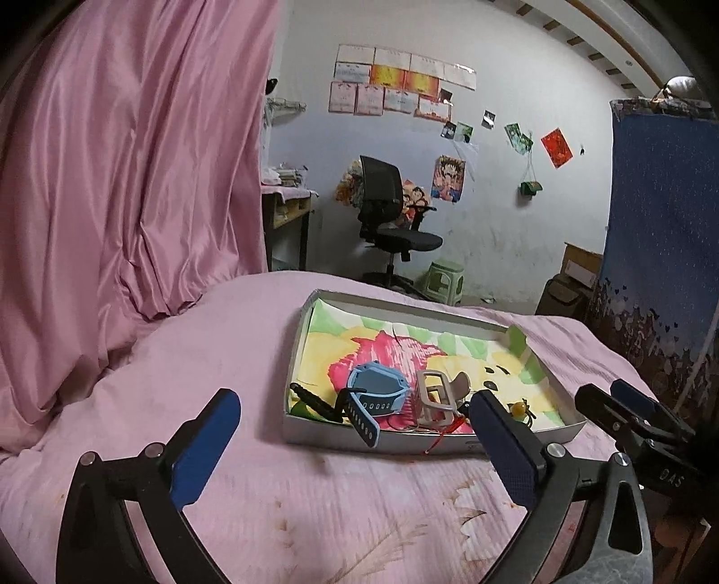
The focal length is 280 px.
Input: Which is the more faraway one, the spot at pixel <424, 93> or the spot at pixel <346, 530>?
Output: The spot at pixel <424, 93>.
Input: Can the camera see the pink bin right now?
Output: No.
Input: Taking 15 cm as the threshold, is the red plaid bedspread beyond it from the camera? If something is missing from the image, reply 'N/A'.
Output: N/A
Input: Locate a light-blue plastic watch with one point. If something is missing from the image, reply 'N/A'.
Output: <375, 395>
